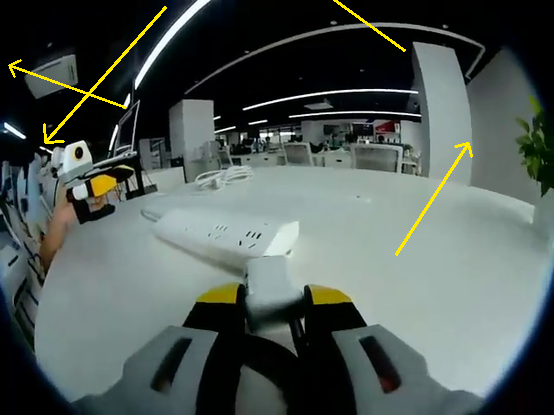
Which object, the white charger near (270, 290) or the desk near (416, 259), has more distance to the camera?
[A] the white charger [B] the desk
B
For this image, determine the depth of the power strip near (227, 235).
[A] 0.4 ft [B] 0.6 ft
B
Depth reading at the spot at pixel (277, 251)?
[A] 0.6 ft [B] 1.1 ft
A
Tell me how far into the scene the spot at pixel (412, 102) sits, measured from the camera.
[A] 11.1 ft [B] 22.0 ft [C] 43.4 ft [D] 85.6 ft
A
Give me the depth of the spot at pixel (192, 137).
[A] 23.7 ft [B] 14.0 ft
B
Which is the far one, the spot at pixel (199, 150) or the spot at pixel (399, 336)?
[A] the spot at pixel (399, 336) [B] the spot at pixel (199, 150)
B
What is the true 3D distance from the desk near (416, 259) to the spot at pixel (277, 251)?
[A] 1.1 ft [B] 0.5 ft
B
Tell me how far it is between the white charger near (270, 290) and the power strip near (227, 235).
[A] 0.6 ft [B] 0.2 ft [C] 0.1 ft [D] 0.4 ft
D
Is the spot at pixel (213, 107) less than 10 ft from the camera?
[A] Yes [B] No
B
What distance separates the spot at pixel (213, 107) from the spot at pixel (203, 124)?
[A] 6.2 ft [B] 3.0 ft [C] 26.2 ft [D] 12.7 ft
B
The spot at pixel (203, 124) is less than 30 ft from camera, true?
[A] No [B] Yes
B
